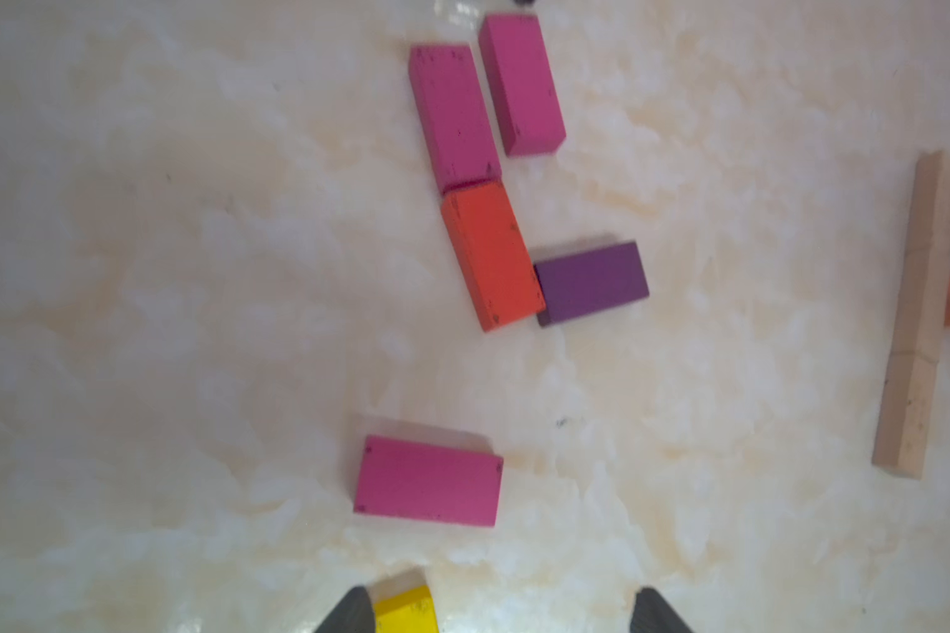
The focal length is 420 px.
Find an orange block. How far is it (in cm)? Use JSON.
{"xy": [475, 209], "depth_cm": 19.3}
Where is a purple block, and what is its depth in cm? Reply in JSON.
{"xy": [592, 282], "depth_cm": 21.0}
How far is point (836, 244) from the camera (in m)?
0.286
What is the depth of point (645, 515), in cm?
22.4
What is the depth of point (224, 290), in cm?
17.2
